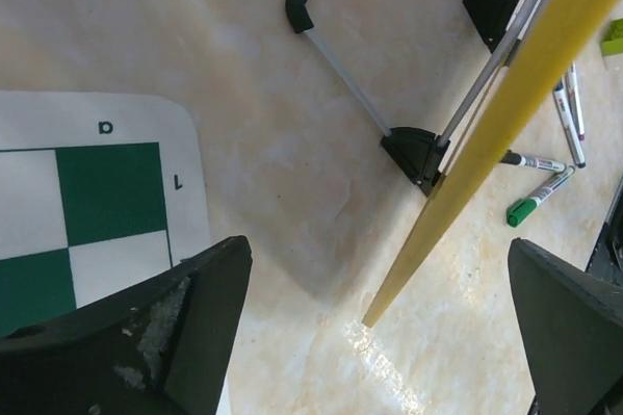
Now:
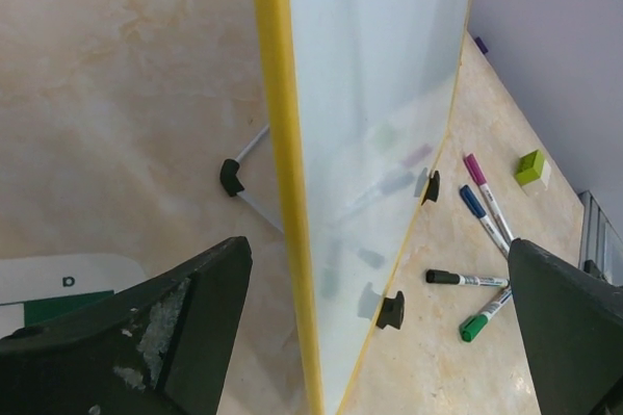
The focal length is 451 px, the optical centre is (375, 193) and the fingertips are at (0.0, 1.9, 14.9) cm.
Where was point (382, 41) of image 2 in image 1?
out of view
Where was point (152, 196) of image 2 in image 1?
[203, 22]
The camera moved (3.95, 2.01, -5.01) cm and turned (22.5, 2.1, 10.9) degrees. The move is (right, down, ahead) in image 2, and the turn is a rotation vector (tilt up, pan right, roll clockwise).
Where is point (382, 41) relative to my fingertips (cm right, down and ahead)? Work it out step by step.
In image 1: out of view, so can't triangulate
Depth by eye ≈ 17.5 cm
Right of the camera = (x - centre x) · depth / focal length = (382 - 375) · 17.5 / 451 = 0.3 cm
Down from the camera = (y - centre y) · depth / focal length = (41 - 193) · 17.5 / 451 = -5.9 cm
Offset = (right, down, depth) - fingertips = (0.3, -5.9, 17.5) - (0.0, 1.9, 14.9) = (0.3, -7.8, 2.6) cm
Between the fingers? no
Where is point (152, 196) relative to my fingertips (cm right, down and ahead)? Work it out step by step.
In image 1: (203, 22)
Lens distortion: small
With the camera's turn undone = (203, 22) rotated by (-22.5, -2.1, -10.9) degrees = (182, 240)
Disparity in y = 240 - 196 = 44 px
Pixels from centre = 240 - 193 = 47 px
Depth = (focal length · move down - pixels from centre · move ahead) / disparity = (451 · 2.01 - 47 · (-5.01)) / 44 = (906.51 - (-235.47)) / 44 = 1141.98 / 44 = 26.0 cm
Right of the camera = (x - centre x) · depth / focal length = (152 - 375) · 26.0 / 451 = -12.9 cm
Down from the camera = (y - centre y) · depth / focal length = (196 - 193) · 26.0 / 451 = 0.2 cm
Offset = (right, down, depth) - fingertips = (-12.9, 0.2, 26.0) - (0.0, 1.9, 14.9) = (-12.9, -1.7, 11.1) cm
Between the fingers? no
